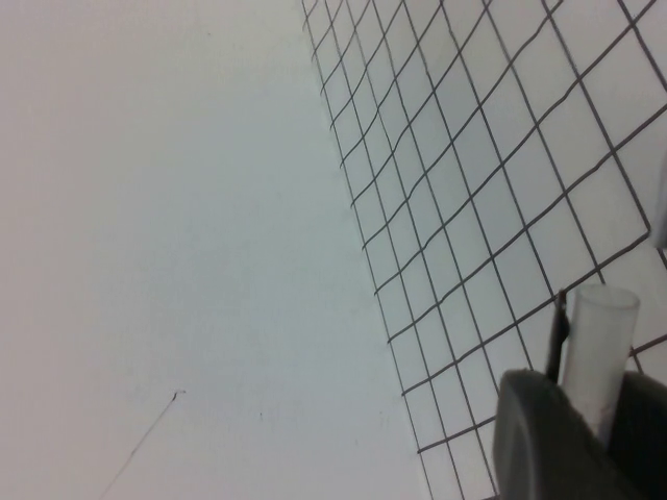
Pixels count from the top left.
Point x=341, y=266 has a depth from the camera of 592 millimetres.
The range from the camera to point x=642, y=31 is 360 millimetres.
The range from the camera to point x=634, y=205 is 361 millimetres.
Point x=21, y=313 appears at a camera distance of 446 millimetres.
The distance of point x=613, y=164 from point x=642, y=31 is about 75 millimetres.
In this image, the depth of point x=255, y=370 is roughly 506 millimetres.
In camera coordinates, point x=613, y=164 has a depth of 375 millimetres.
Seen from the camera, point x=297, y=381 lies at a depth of 518 millimetres.
